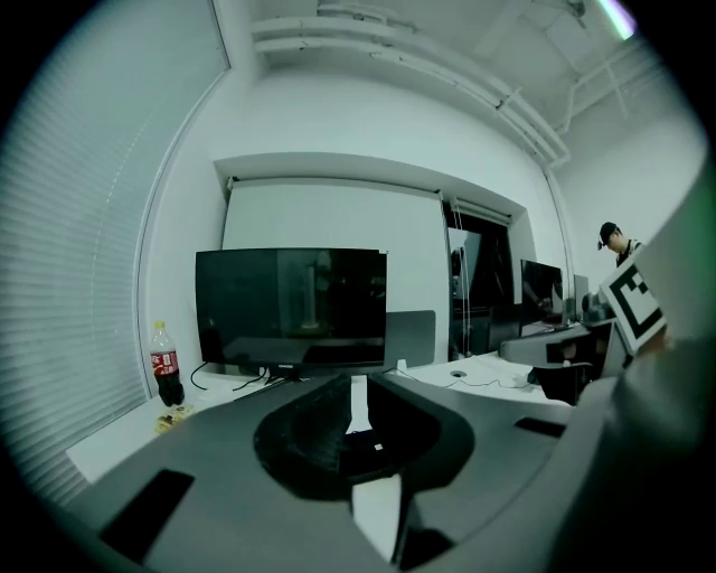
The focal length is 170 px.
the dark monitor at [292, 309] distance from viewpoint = 475 millimeters
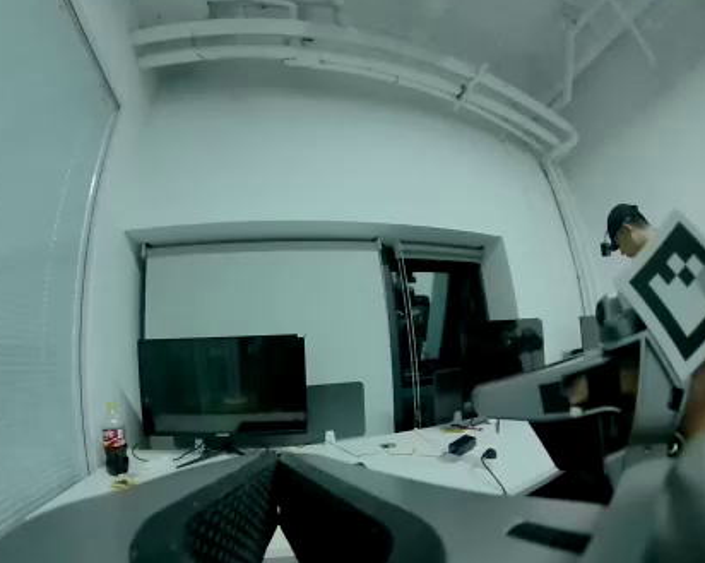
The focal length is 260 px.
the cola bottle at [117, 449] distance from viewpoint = 480 millimeters
